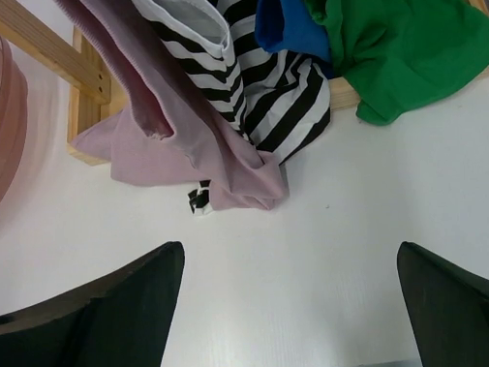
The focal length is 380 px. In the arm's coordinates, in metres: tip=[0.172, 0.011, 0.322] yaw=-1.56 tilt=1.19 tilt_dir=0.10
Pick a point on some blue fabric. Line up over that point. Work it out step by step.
Blue fabric: pixel (299, 32)
Where the gripper would land: (346, 297)
Offset right in the picture ≈ -0.017 m
Offset up in the picture ≈ 0.211 m
Picture right, in the arm's axes = (cos(yaw), sin(yaw)) = (cos(-1.56), sin(-1.56)) = (0.011, -1.000)
Picture up, in the arm's axes = (-sin(yaw), cos(yaw)) = (1.000, 0.011)
Move = offset right × picture right + offset up × picture up = -0.017 × (0.011, -1.000) + 0.211 × (1.000, 0.011) = (0.211, 0.019) m
New position = tip + move = (0.172, 0.011) + (0.211, 0.019) = (0.383, 0.030) m
Distance to move = √(0.211² + 0.019²) = 0.212 m
Lined up before moving (within 0.02 m)? 0.212 ≥ 0.02, so no
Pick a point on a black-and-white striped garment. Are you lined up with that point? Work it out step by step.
Black-and-white striped garment: pixel (273, 96)
Where the gripper would land: (346, 297)
Offset right in the picture ≈ -0.073 m
Offset up in the picture ≈ 0.238 m
Picture right, in the arm's axes = (cos(yaw), sin(yaw)) = (cos(-1.56), sin(-1.56)) = (0.011, -1.000)
Picture up, in the arm's axes = (-sin(yaw), cos(yaw)) = (1.000, 0.011)
Move = offset right × picture right + offset up × picture up = -0.073 × (0.011, -1.000) + 0.238 × (1.000, 0.011) = (0.237, 0.076) m
New position = tip + move = (0.172, 0.011) + (0.237, 0.076) = (0.409, 0.087) m
Distance to move = √(0.237² + 0.076²) = 0.249 m
Lined up (within 0.02 m)? 0.249 ≥ 0.02, so no
